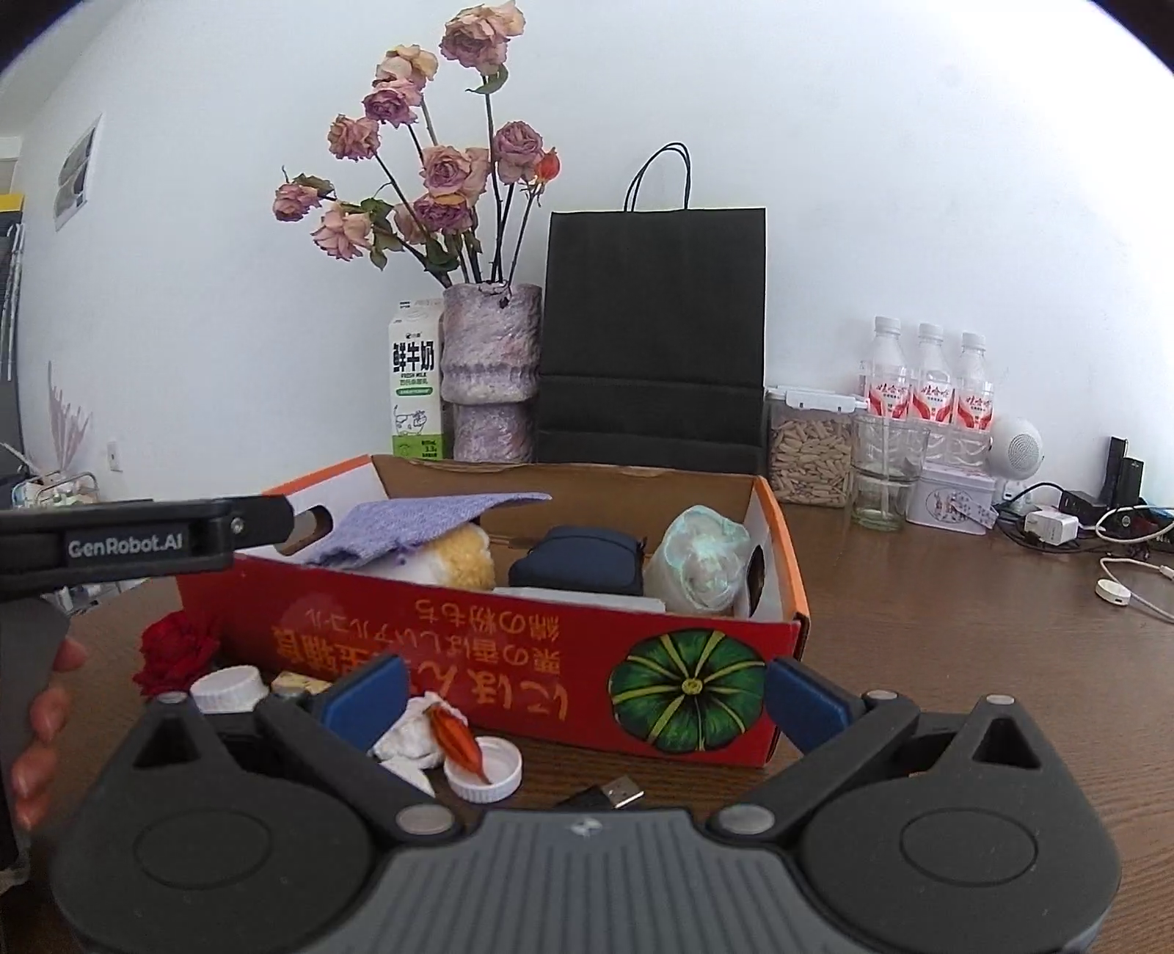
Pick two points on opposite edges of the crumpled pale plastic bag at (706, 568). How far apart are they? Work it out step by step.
Actual size ≈ 5.5 cm
Edge pixels: (659, 545), (744, 586)
Size in the image = √((744 - 659)² + (586 - 545)²) = 94 px
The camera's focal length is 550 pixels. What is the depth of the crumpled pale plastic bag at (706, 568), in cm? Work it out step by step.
Depth = focal length · actual size / size in the image = 550 · 5.5 / 94 = 32.2 cm
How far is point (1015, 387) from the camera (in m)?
0.540
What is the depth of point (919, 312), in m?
0.557
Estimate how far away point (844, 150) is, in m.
0.516
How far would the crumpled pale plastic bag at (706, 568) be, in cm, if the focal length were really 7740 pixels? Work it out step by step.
Depth = focal length · actual size / size in the image = 7740 · 5.5 / 94 = 452.9 cm
